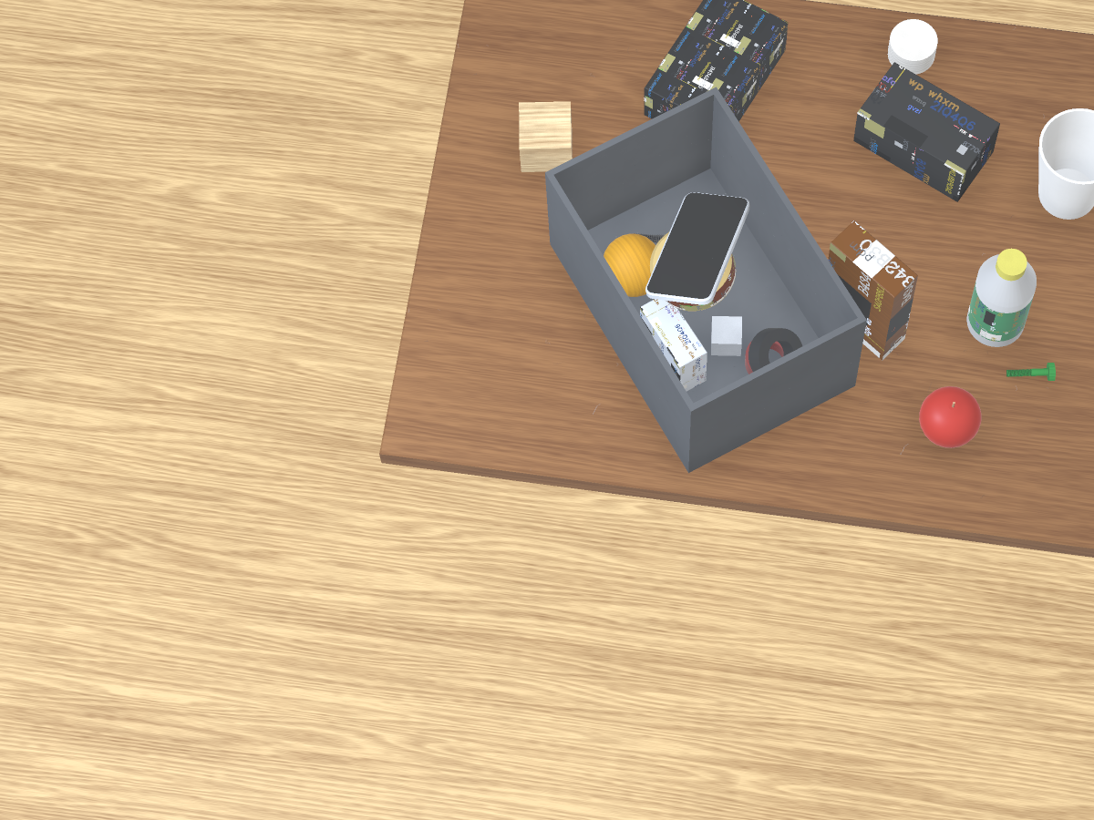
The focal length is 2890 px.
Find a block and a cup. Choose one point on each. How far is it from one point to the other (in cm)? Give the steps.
Block: pixel (544, 135), depth ≈ 307.9 cm
Cup: pixel (1068, 164), depth ≈ 309.5 cm
Offset across the image ≈ 56.1 cm
Depth offset = 309.5 - 307.9 = 1.6 cm
Straight-line distance = √(offset across the image² + depth offset²) = √(56.1² + 1.6²) = 56.1 cm
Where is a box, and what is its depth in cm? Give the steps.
Pixel: (925, 131)
Opposite edges: (868, 97), (983, 165)
Size in pixels = √((983 - 868)² + (165 - 97)²) = 134 px
True size ≈ 14.1 cm
Distance = focal length · true size / size in pixels = 2890 · 14.1 / 134 = 304.1 cm
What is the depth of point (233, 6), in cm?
429.7
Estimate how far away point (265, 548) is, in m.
3.975
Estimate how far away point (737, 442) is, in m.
2.984
